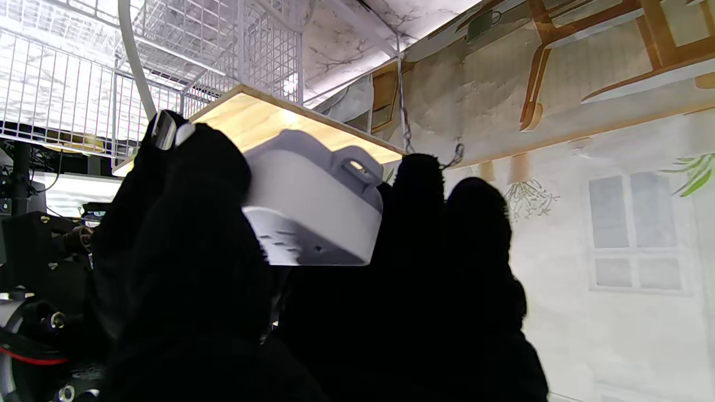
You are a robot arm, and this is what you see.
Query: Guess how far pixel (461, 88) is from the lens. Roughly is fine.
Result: about 63cm
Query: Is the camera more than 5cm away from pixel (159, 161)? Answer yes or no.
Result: yes
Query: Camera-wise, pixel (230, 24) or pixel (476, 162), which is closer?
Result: pixel (230, 24)
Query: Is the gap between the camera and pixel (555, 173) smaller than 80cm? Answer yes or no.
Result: yes
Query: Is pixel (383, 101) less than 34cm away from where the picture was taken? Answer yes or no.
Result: no
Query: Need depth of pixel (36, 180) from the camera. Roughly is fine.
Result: about 113cm
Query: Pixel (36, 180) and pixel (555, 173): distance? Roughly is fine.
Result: about 164cm
